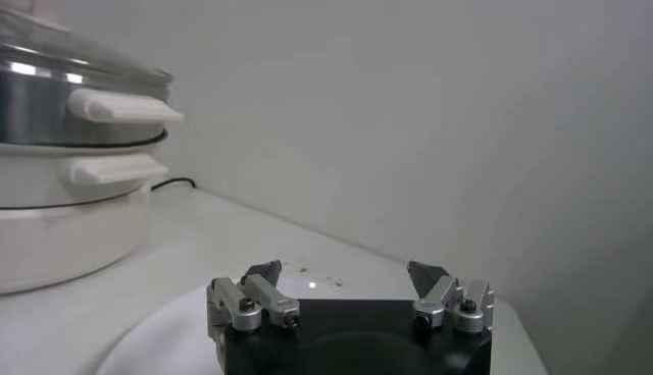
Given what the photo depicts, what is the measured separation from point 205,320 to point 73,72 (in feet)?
0.81

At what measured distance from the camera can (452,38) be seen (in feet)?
1.72

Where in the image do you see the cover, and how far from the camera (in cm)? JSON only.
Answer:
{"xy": [60, 51], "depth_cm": 26.5}

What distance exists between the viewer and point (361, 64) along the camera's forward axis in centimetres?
56.8

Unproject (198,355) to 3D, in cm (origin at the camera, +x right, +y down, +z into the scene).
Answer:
(-11.6, 14.6, 29.1)

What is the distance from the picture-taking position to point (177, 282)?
0.39 metres

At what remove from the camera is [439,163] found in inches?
22.29

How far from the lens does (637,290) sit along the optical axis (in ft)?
1.72

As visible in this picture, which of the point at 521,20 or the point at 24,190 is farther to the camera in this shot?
the point at 521,20

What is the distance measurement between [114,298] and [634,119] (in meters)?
0.71

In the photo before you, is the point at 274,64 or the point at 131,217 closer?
the point at 131,217

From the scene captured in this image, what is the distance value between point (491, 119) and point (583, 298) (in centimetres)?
33.3

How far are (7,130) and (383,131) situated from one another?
0.47 metres

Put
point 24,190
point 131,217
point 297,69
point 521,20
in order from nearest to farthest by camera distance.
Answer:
point 24,190, point 131,217, point 521,20, point 297,69

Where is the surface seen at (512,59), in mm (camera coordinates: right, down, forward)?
(279, -198, 507)

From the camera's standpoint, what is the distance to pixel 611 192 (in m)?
0.51

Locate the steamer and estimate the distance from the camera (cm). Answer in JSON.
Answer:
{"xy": [51, 107], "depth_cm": 26.8}

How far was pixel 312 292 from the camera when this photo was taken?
424 millimetres

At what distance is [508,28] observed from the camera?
0.50 meters
